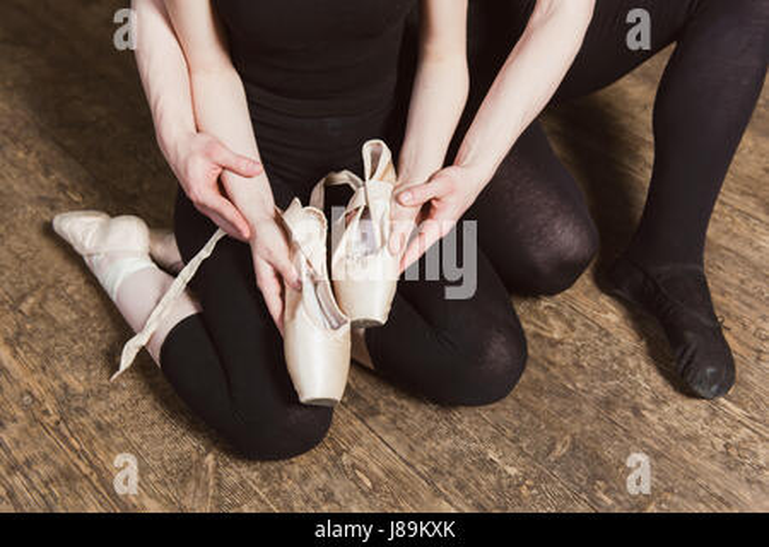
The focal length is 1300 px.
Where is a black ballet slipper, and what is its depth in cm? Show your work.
Position in the image: (680, 320)
Opposite edges: (626, 257), (730, 388)
Size in pixels = √((730 − 626)² + (388 − 257)²) = 167 px
Real size ≈ 20.0 cm
Distance from the camera = focal length × real size / size in pixels = 1300 × 20.0 / 167 = 155.7 cm
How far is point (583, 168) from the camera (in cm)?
183.8
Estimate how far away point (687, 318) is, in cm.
154.0
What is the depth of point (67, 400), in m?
1.525
